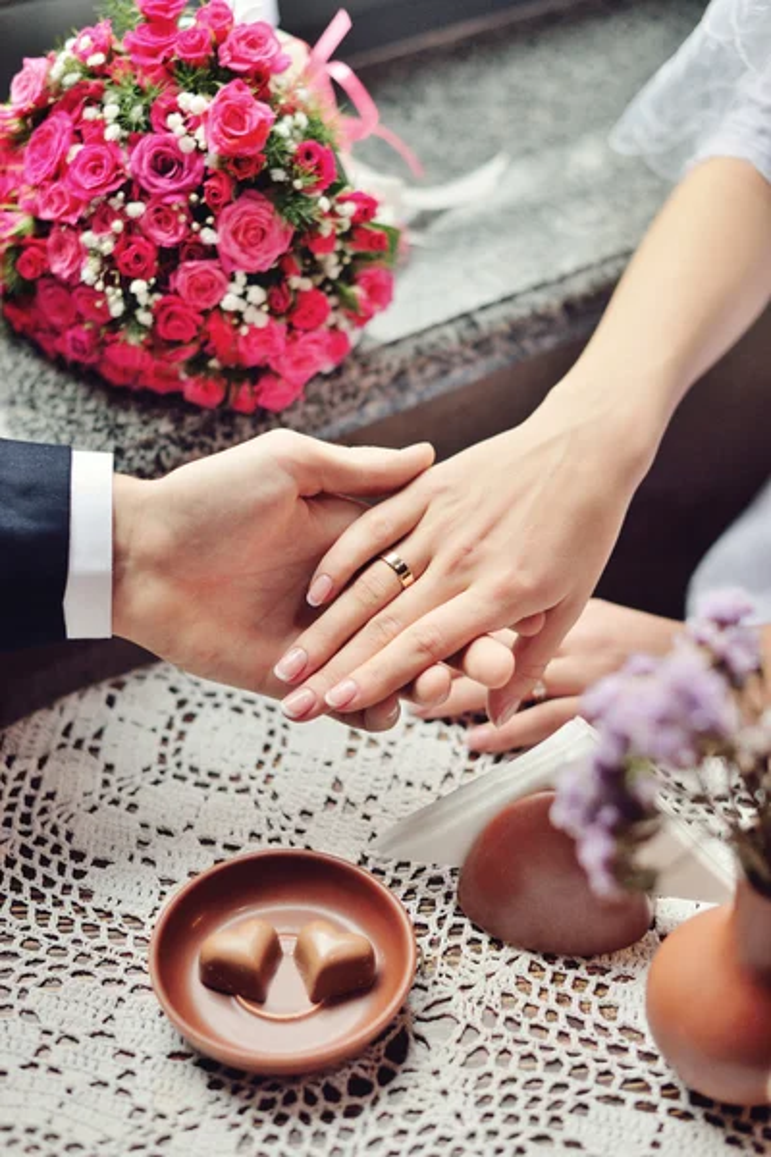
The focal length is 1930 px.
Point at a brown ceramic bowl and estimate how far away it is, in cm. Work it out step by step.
Location: (288, 997)
Edges: (151, 976), (415, 945)
Size in the image = √((415 - 151)² + (976 - 945)²) = 266 px
Real size ≈ 10.3 cm
Distance from the camera = focal length · real size / size in the image = 1930 · 10.3 / 266 = 74.7 cm
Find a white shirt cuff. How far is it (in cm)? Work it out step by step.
Location: (89, 548)
Edges: (87, 637), (91, 454)
Size in the image = √((91 - 87)² + (637 - 454)²) = 183 px
Real size ≈ 8.2 cm
Distance from the camera = focal length · real size / size in the image = 1930 · 8.2 / 183 = 86.5 cm
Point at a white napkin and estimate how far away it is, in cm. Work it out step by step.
Location: (540, 772)
Edges: (378, 837), (729, 853)
Size in the image = √((729 - 378)² + (853 - 837)²) = 351 px
Real size ≈ 15.0 cm
Distance from the camera = focal length · real size / size in the image = 1930 · 15.0 / 351 = 82.5 cm
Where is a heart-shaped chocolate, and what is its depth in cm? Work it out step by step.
Location: (241, 959)
Edges: (205, 984), (276, 936)
Size in the image = √((276 - 205)² + (984 - 936)²) = 86 px
Real size ≈ 3.3 cm
Distance from the camera = focal length · real size / size in the image = 1930 · 3.3 / 86 = 74.1 cm
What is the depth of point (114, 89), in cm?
92.6
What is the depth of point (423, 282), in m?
1.077
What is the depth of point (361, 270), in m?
0.978
